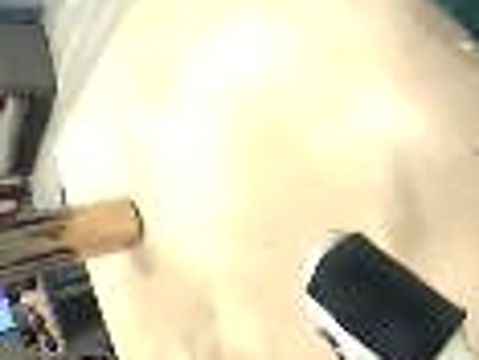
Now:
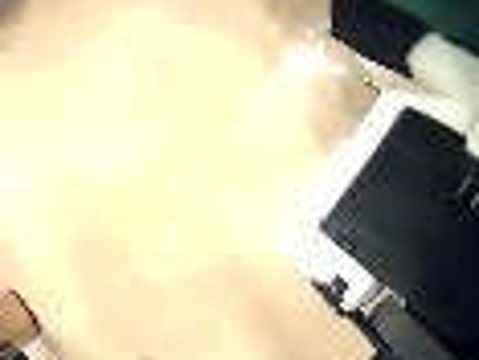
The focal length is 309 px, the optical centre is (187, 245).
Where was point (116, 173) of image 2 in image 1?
[322, 86]
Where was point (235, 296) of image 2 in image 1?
[386, 174]
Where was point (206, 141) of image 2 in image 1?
[394, 73]
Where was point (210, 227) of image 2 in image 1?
[383, 123]
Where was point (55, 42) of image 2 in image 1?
[299, 2]
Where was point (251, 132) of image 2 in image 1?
[420, 72]
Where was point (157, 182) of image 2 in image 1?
[353, 93]
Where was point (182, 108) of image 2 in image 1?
[383, 54]
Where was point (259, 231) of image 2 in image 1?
[414, 127]
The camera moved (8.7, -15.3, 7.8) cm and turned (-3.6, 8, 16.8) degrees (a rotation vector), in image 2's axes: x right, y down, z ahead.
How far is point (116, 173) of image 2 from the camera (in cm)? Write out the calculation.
Same point in image 1: (322, 86)
Lens distortion: too large to triangulate
Estimated depth: about 19.1 cm
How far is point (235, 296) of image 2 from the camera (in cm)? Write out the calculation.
Same point in image 1: (386, 174)
Lens distortion: too large to triangulate
Estimated depth: about 18.0 cm
